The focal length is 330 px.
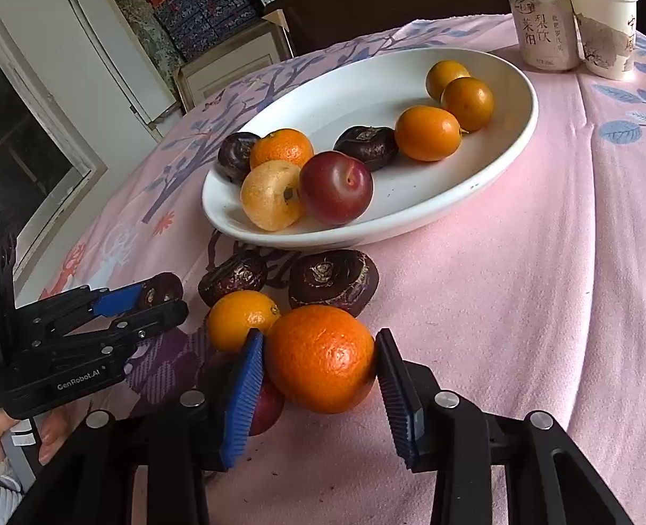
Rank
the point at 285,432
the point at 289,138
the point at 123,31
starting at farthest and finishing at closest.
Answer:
1. the point at 123,31
2. the point at 289,138
3. the point at 285,432

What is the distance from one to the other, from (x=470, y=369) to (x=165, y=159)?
51.6cm

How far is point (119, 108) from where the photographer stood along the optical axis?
1135mm

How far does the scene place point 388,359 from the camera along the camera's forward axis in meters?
0.099

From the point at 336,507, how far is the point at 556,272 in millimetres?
136

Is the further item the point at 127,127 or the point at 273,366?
the point at 127,127

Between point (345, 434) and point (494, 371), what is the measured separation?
0.065m

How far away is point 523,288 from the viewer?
0.410 ft

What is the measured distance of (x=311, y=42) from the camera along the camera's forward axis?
1015 millimetres

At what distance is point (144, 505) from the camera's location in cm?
12.5

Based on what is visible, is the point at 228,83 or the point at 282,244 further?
the point at 228,83

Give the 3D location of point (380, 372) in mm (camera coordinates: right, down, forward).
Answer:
(20, 38, 107)

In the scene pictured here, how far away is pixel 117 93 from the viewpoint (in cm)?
110.8

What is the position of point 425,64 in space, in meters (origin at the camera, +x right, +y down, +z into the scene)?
(0.097, -0.186, 0.257)

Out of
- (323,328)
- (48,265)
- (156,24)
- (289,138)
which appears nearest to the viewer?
(323,328)

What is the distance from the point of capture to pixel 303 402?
4.19 inches

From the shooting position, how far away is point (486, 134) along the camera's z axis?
18.4 centimetres

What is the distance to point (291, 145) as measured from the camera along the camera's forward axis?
21.0cm

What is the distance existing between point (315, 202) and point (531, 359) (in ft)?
0.419

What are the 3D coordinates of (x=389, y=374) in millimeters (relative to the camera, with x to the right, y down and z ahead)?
(20, 34, 95)

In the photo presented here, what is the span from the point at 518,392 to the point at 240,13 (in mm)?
1515

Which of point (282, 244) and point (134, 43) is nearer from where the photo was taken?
point (282, 244)
